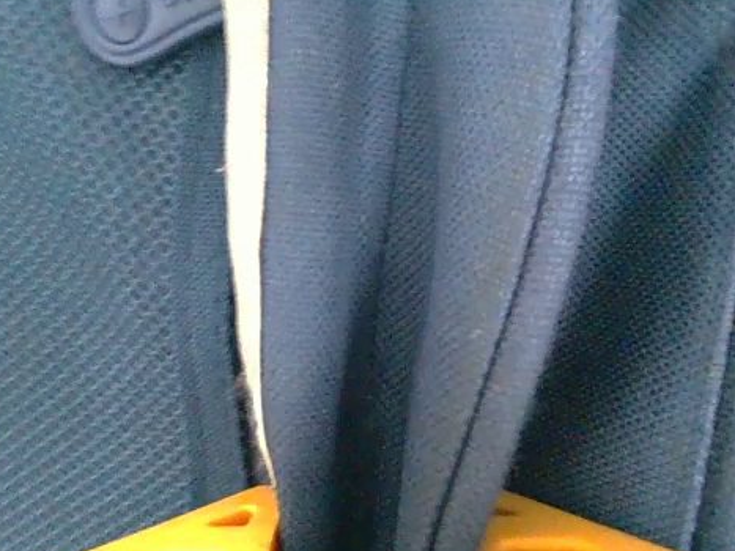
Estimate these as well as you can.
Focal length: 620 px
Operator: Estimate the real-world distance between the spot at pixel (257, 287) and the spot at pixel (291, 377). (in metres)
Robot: 0.011 metres
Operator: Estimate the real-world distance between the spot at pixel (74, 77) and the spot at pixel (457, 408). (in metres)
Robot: 0.067 metres
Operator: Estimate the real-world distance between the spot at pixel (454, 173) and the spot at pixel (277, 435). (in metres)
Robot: 0.036 metres
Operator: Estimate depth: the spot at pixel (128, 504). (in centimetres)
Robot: 8.9 centimetres
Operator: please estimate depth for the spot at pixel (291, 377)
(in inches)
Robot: 2.8 inches
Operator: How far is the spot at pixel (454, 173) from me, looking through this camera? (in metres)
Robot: 0.067 metres
